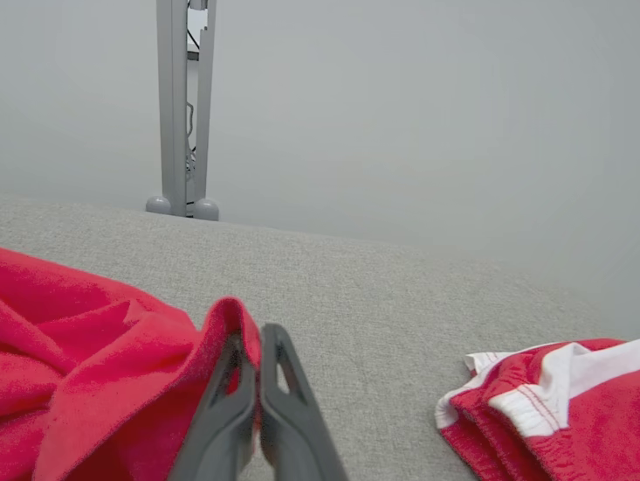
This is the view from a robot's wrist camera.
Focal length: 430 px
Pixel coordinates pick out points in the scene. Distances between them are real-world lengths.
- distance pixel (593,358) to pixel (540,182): 507 millimeters
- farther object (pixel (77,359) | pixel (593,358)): pixel (593,358)
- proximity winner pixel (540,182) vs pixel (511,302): pixel (511,302)
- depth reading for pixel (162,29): 543 millimeters
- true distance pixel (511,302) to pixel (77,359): 322 millimeters
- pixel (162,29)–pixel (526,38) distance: 440 millimeters
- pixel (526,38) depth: 590 millimeters
